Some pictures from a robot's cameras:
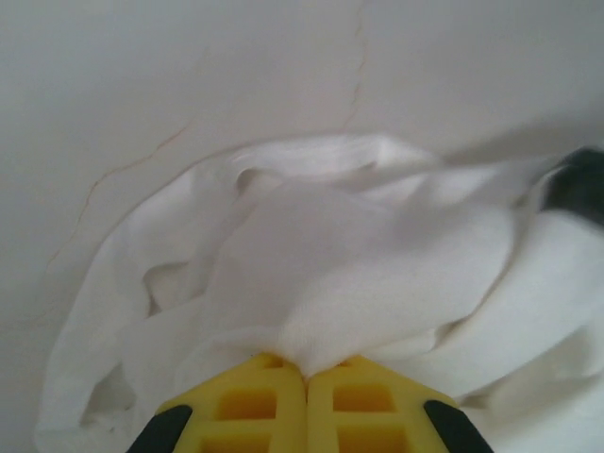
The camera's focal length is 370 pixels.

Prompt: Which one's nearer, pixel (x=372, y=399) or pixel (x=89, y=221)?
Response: pixel (x=372, y=399)

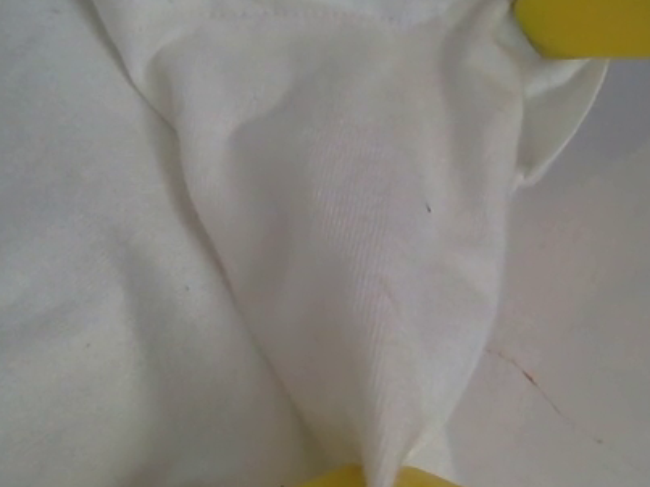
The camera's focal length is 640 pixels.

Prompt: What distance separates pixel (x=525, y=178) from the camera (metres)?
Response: 0.165

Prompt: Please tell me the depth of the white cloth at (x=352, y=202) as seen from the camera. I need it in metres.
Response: 0.106

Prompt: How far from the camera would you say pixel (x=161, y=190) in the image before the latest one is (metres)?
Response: 0.227

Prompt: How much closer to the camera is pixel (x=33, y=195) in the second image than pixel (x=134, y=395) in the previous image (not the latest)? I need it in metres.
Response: 0.079

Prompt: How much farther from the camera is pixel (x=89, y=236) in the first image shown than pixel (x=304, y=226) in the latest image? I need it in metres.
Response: 0.113

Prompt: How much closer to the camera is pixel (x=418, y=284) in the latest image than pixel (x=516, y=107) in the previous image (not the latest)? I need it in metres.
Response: 0.157

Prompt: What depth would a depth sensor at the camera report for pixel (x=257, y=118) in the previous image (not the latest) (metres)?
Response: 0.252

